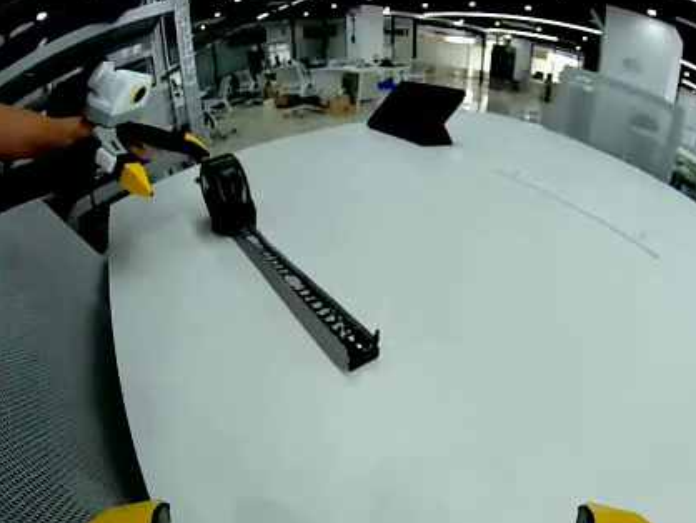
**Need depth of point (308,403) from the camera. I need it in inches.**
Roughly 8.2 in.

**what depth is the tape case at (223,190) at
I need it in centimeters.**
I'd estimate 37.6 cm.

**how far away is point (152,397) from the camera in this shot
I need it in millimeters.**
Close to 217 mm.

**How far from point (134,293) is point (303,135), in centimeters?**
Approximately 52.7 cm.

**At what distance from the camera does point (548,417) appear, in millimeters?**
184 mm from the camera.

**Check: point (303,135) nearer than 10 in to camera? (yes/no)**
No.

